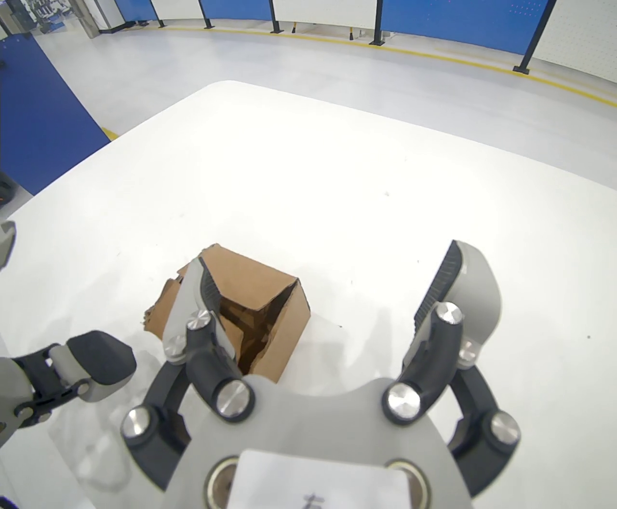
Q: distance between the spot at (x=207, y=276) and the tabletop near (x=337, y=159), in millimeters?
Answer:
about 311 millimeters
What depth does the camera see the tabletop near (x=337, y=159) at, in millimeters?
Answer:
about 363 millimeters
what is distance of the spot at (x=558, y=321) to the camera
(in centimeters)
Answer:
about 21.3 centimeters
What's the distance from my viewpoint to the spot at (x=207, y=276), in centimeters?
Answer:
about 10.3 centimeters
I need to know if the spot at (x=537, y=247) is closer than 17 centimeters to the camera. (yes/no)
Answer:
no
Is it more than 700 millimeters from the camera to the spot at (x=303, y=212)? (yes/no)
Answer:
no
